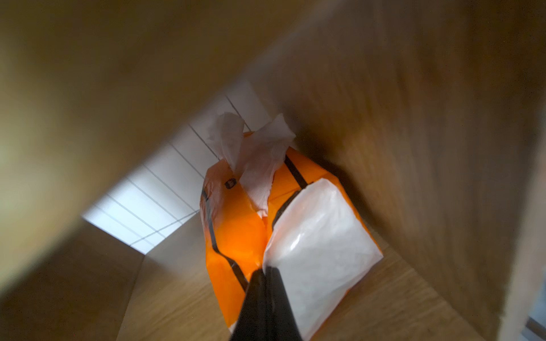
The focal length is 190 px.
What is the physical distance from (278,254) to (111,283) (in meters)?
0.284

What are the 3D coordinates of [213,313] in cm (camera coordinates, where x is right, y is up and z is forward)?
(-5.0, -12.5, 17.9)

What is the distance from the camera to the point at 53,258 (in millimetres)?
220

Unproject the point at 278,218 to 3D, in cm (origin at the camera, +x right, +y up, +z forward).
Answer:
(0.6, -2.6, 11.1)

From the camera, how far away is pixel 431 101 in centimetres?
5.0

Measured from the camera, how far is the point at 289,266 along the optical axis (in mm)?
98

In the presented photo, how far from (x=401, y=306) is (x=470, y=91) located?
116mm

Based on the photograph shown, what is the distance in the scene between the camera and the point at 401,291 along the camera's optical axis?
11.3 centimetres

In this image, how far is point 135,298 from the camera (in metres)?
0.261

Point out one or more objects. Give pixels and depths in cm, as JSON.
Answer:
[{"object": "bright orange tissue pack", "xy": [236, 236], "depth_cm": 12.1}]

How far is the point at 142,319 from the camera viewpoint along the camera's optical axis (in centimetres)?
22.7

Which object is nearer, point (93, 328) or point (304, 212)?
point (304, 212)

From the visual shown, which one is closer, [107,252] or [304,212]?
[304,212]

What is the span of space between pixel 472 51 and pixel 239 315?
0.090 m

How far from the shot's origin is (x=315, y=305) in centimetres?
10.2

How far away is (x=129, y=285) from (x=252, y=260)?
0.270 m

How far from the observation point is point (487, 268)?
0.219 feet

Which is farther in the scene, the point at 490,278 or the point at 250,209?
the point at 250,209
